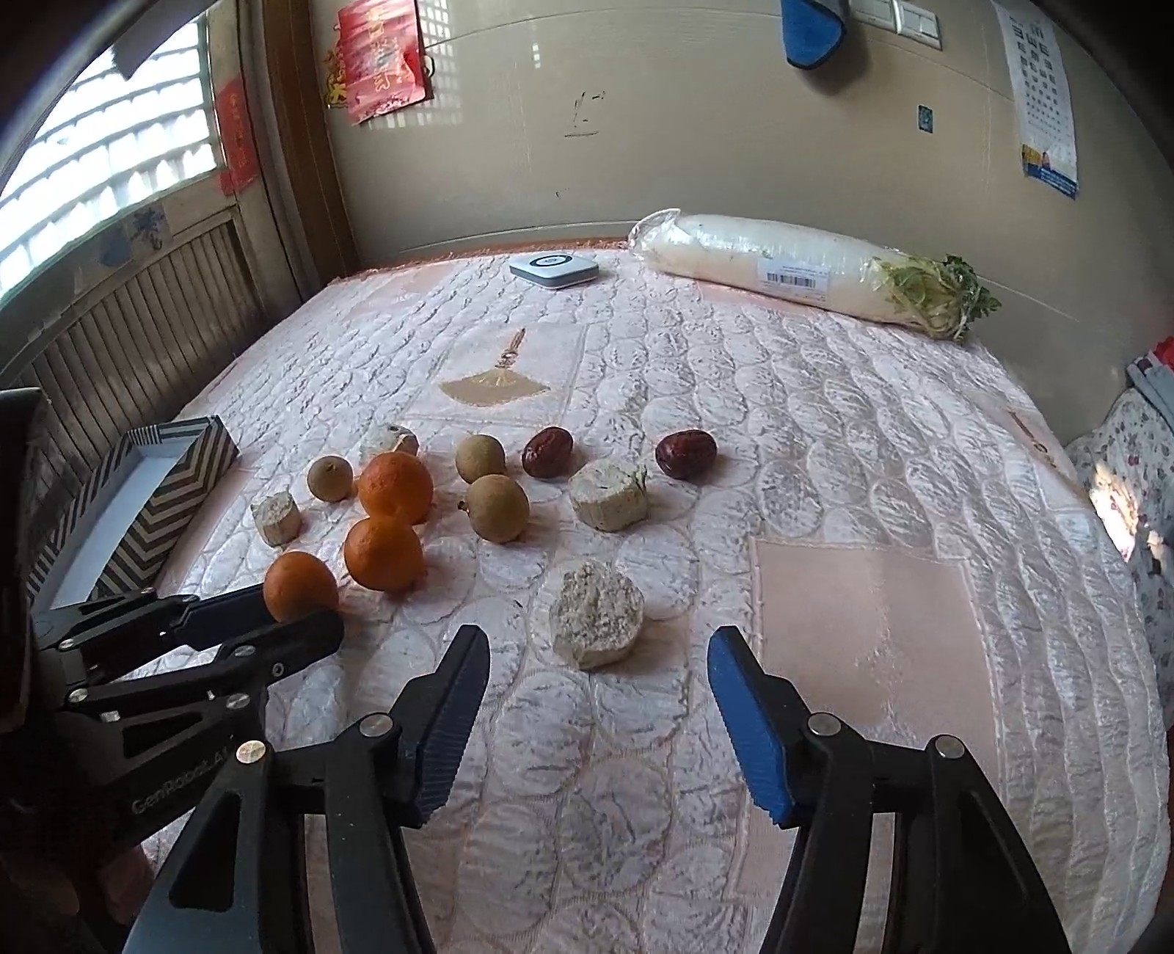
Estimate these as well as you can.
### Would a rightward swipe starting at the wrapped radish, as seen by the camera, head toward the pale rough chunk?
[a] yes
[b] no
b

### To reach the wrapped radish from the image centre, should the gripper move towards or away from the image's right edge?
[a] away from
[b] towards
b

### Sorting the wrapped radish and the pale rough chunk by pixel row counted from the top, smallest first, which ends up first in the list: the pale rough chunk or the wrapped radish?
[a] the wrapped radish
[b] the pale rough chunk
a

